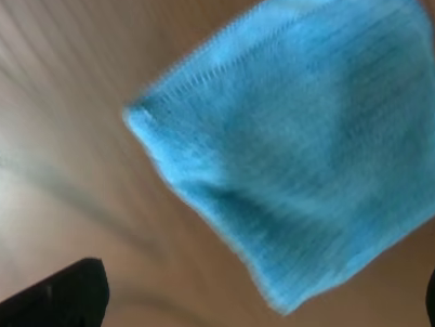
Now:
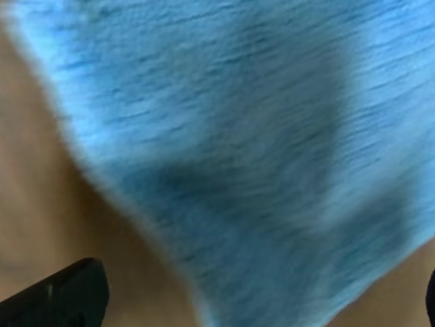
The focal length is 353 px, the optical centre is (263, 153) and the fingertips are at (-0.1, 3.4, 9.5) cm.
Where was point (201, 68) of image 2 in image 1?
[221, 124]
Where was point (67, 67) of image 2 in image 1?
[155, 140]
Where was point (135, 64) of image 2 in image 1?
[185, 131]
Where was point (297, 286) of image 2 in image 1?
[311, 251]
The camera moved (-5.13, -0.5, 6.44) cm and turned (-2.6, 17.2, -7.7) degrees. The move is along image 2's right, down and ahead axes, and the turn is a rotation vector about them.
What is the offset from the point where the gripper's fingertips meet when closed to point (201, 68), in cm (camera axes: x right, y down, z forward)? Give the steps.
In image 1: (221, 124)
Lens distortion: small
Without the rotation = (221, 124) rotated by (2.6, -17.2, 7.7) degrees = (112, 91)
Disparity in x = 112 − 201 = -89 px
Pixels from centre = 112 − 263 = -151 px
Depth = (focal length × move right − pixels from centre × move ahead) ÷ disparity = (353 × (-5.13) − (-151) × 6.44) ÷ (-89) = (-1810.89 − (-972.44)) ÷ (-89) = -838.45 ÷ (-89) = 9.4 cm
Right of the camera = (x − centre x) × depth ÷ focal length = (201 − 263) × 9.4 ÷ 353 = -1.7 cm
Down from the camera = (y − centre y) × depth ÷ focal length = (68 − 153) × 9.4 ÷ 353 = -2.3 cm
Offset = (right, down, depth) − fingertips = (-1.7, -2.3, 9.4) − (-0.1, 3.4, 9.5) = (-1.6, -5.7, -0.1) cm
Is that point where the fingertips would close? no
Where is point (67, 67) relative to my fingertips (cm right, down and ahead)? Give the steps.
In image 1: (155, 140)
Lens distortion: small
Without the rotation = (155, 140) rotated by (2.6, -17.2, 7.7) degrees = (27, 96)
Disparity in x = 27 − 67 = -40 px
Pixels from centre = 27 − 263 = -236 px
Depth = (focal length × move right − pixels from centre × move ahead) ÷ disparity = (353 × (-5.13) − (-236) × 6.44) ÷ (-40) = (-1810.89 − (-1519.84)) ÷ (-40) = -291.05 ÷ (-40) = 7.3 cm
Right of the camera = (x − centre x) × depth ÷ focal length = (67 − 263) × 7.3 ÷ 353 = -4.1 cm
Down from the camera = (y − centre y) × depth ÷ focal length = (67 − 153) × 7.3 ÷ 353 = -1.8 cm
Offset = (right, down, depth) − fingertips = (-4.1, -1.8, 7.3) − (-0.1, 3.4, 9.5) = (-4.0, -5.2, -2.2) cm
Is that point where the fingertips would close? no
